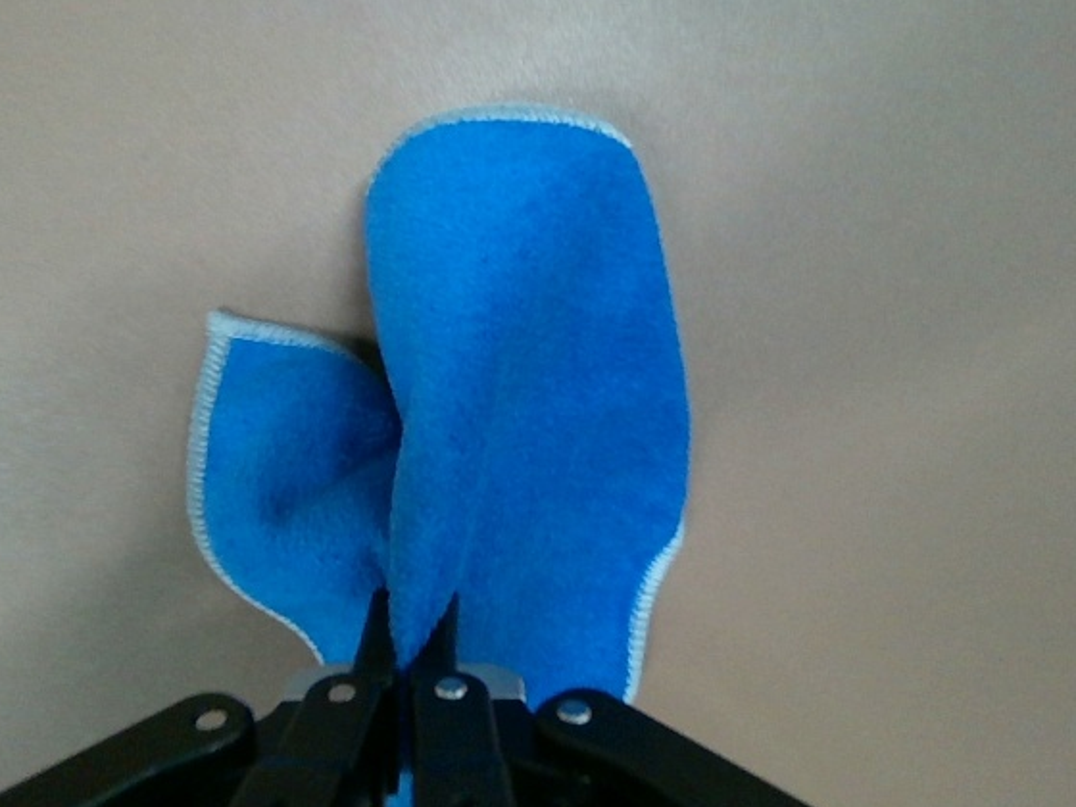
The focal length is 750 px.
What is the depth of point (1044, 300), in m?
0.232
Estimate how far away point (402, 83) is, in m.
0.200
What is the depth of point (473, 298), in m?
0.165
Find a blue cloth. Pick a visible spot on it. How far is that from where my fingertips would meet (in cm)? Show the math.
Where the fingertips would meet: pixel (416, 627), depth ≈ 16.4 cm
Blue cloth: pixel (510, 477), depth ≈ 17.8 cm
Forward = object depth - fingertip depth = 17.8 - 16.4 = 1.4 cm
Right of the fingertips ≈ 2.1 cm
Down from the fingertips ≈ -3.1 cm
Distance = sqrt(forward^2 + right^2 + down^2) = sqrt(1.4^2 + 2.1^2 + (-3.1)^2) = 4.0 cm
